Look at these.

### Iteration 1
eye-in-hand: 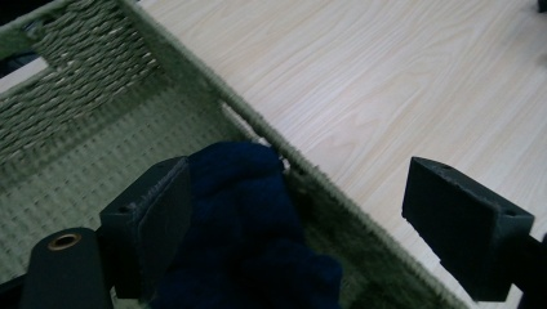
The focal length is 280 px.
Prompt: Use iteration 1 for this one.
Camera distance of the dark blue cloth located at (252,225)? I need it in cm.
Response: 15.3

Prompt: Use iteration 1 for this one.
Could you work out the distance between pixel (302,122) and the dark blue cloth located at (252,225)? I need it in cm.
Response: 18.0


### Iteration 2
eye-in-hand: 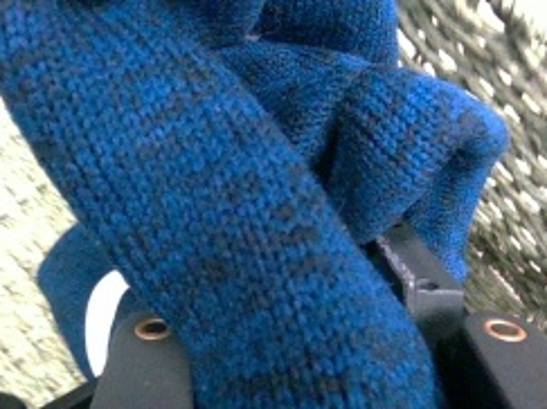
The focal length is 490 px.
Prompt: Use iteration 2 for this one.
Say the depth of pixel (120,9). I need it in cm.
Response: 7.0

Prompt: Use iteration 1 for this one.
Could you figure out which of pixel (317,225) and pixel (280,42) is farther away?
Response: pixel (280,42)


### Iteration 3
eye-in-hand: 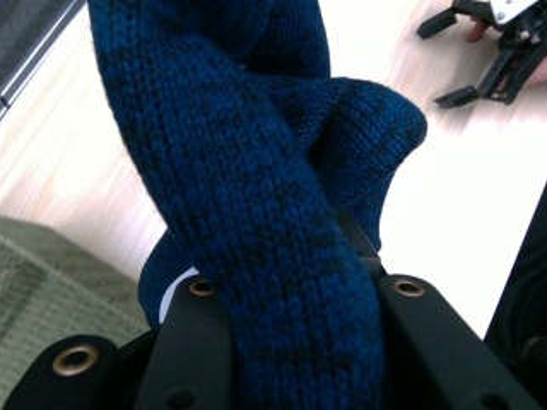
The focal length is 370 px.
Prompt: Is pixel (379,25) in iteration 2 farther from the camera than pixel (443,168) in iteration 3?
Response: No

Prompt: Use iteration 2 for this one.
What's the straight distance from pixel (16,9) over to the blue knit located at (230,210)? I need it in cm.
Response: 3.9

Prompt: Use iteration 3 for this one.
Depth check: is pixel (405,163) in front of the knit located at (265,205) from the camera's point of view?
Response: No

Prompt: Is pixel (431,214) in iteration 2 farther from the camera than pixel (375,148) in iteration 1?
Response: No

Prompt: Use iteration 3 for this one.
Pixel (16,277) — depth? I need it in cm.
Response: 38.7

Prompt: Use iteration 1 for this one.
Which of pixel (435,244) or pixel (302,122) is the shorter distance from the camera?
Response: pixel (435,244)

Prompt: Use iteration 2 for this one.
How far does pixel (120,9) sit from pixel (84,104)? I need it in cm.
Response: 1.5

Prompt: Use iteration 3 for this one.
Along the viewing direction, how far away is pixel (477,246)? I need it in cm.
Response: 41.0

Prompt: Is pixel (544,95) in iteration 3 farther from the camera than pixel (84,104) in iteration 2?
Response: Yes

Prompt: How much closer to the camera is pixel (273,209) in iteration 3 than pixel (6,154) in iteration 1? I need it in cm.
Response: 22.1

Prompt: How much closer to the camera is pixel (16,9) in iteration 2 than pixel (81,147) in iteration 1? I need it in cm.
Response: 23.5

